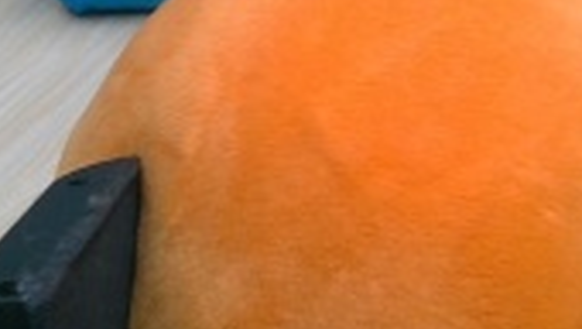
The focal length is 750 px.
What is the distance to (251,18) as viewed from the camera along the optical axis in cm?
9.3

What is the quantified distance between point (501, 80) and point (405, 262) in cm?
2.5

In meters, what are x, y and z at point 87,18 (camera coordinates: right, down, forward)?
(-0.085, -0.061, 0.313)

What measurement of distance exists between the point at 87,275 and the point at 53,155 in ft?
0.601

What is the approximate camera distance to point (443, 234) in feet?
0.257

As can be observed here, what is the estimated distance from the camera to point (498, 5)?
0.296ft

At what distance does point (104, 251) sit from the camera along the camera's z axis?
79 millimetres

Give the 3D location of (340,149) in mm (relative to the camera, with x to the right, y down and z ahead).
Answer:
(6, -2, 83)

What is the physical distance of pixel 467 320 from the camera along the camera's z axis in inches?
2.99

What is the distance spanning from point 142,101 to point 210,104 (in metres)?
0.011

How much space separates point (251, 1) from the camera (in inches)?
3.75

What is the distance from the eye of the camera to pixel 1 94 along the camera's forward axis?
274mm

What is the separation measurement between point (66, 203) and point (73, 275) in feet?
0.042

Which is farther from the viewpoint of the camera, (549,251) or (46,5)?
(46,5)

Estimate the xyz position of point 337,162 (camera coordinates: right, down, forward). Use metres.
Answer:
(0.005, 0.000, 0.082)

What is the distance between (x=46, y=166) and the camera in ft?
0.802

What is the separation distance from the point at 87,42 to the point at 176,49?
8.54 inches

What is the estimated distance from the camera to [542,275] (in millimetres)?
77
